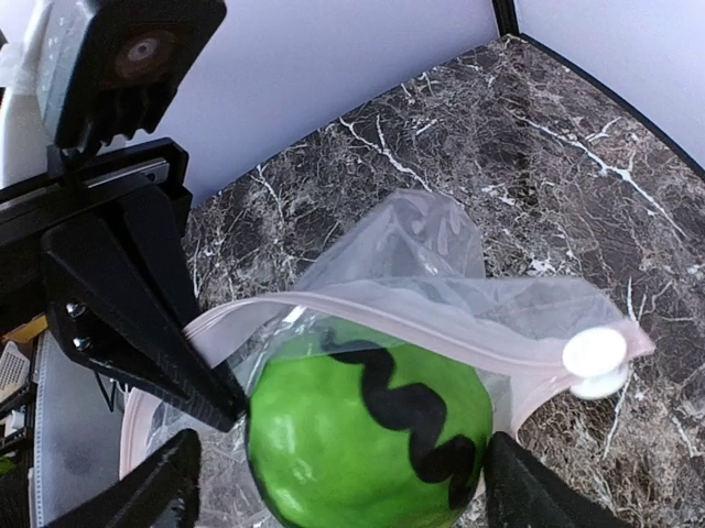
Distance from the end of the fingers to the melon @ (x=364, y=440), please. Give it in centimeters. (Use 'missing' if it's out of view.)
1.7 centimetres
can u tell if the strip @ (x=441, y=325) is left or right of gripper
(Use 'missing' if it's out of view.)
right
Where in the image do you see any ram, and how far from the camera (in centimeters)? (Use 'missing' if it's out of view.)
missing
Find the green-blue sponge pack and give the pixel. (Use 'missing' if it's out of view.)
missing
